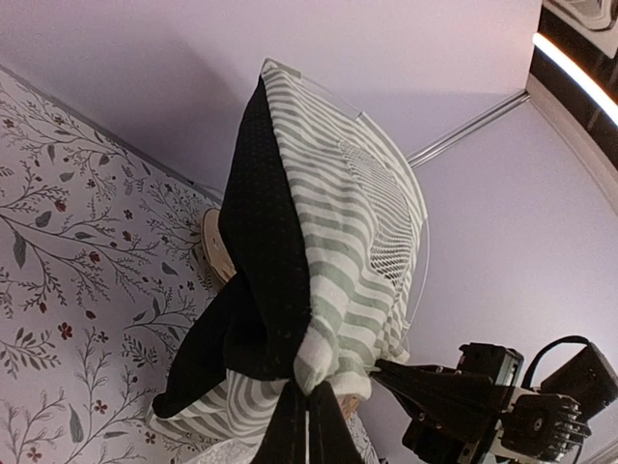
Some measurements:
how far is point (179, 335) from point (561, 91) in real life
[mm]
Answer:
2866 mm.
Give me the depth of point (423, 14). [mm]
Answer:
511 mm.
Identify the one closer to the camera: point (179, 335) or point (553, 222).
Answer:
Point (179, 335).
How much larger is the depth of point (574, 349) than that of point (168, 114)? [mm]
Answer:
117 mm.
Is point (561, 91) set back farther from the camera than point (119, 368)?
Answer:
Yep.
